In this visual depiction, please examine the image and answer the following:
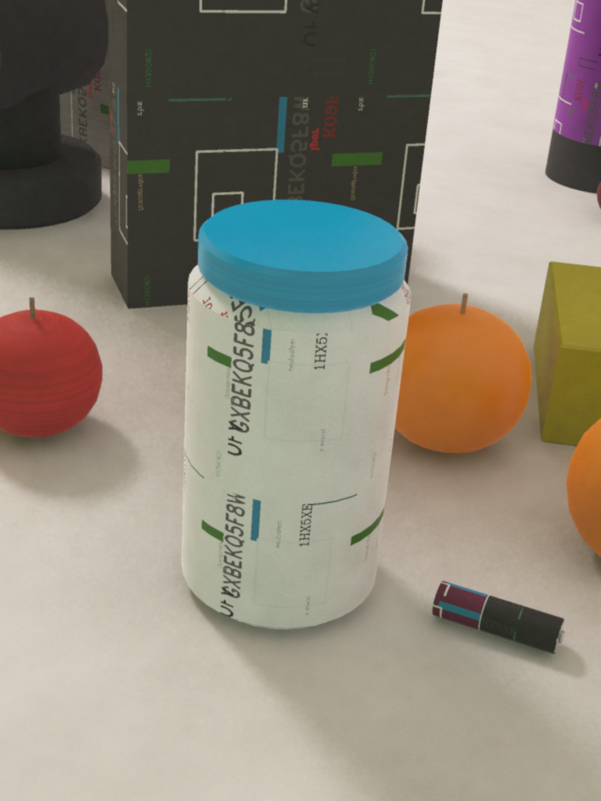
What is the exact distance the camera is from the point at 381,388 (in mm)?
408

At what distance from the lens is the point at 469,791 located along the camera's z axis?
38.5 centimetres

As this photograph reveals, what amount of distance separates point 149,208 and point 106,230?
0.15 metres

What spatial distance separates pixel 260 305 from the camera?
38.4 cm

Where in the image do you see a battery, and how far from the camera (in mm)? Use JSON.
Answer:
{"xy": [498, 616], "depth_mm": 448}

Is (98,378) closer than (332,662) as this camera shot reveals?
No

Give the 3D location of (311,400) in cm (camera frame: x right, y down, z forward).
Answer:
(0.4, 0.0, 39.4)

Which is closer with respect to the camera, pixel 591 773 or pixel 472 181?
pixel 591 773

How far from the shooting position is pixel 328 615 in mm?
446

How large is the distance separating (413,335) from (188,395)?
15.8cm

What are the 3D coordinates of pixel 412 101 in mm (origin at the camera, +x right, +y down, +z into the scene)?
(67, -180, 694)

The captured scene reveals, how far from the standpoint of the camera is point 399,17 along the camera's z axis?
666mm

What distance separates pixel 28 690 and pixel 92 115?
23.99 inches

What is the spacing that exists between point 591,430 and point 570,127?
1.739 feet

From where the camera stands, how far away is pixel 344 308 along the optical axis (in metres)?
0.38

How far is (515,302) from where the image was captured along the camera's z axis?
750 mm

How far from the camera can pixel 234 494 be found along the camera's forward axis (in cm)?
41.9

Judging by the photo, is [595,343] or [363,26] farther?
[363,26]
